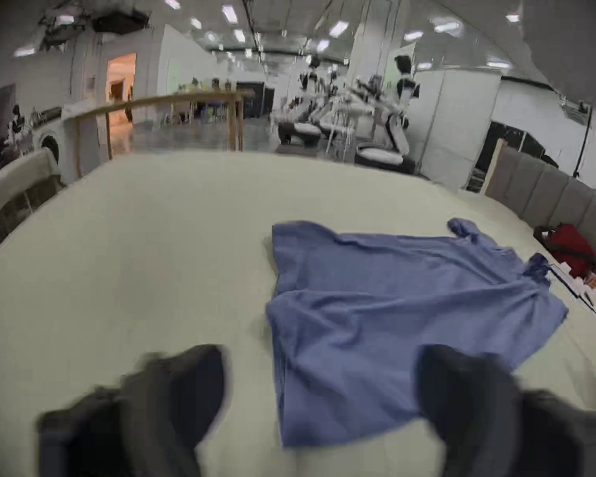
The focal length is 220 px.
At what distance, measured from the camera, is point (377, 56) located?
13.500 ft

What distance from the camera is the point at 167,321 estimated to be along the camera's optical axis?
8.27 inches

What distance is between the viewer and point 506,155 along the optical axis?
2.714ft

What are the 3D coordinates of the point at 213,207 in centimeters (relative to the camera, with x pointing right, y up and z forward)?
(-17.4, 6.3, 43.8)

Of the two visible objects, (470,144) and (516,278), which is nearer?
(516,278)

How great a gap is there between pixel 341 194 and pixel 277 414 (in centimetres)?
52.6

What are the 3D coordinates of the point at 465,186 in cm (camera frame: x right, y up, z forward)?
(210.7, 69.7, 226.0)

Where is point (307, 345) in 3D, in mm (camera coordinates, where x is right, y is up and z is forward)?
(7, -105, 204)

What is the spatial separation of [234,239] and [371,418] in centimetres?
30.6

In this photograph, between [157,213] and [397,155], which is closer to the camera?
[157,213]

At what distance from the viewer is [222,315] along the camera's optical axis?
230 millimetres

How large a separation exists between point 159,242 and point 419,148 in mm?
3761

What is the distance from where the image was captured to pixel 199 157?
77.7 centimetres

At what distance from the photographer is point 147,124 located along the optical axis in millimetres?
4997

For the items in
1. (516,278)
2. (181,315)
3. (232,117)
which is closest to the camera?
(181,315)

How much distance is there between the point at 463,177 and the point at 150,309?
318.4 centimetres

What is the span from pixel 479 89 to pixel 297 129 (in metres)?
2.741

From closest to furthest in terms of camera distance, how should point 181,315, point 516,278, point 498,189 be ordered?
point 181,315 → point 516,278 → point 498,189

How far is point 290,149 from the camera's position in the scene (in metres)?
3.300

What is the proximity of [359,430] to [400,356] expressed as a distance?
96mm

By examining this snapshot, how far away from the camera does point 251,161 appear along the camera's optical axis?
770 mm

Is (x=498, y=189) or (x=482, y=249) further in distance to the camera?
(x=498, y=189)

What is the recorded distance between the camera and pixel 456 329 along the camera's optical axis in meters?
0.229
